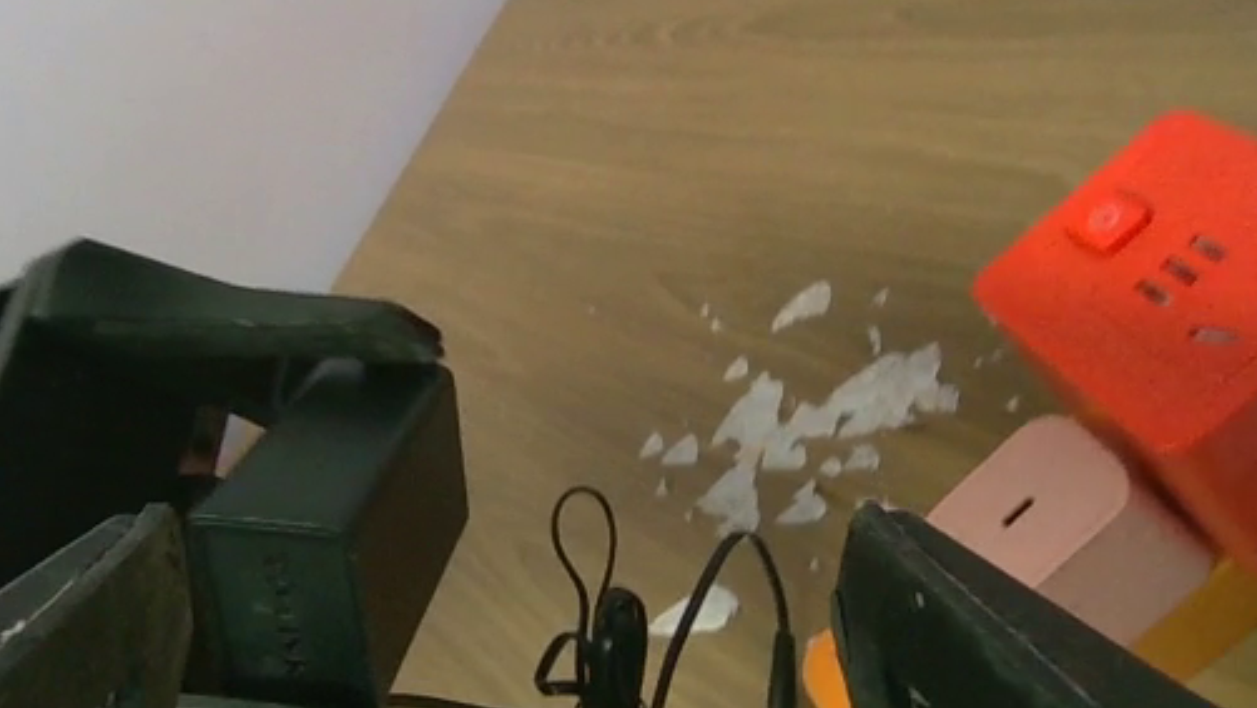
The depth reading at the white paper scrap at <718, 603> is 33.4 centimetres.
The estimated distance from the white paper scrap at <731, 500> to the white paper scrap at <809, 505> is 3.3 centimetres.
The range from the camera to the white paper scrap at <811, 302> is 37.4 centimetres.
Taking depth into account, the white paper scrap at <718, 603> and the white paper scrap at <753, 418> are 6.8 centimetres apart.
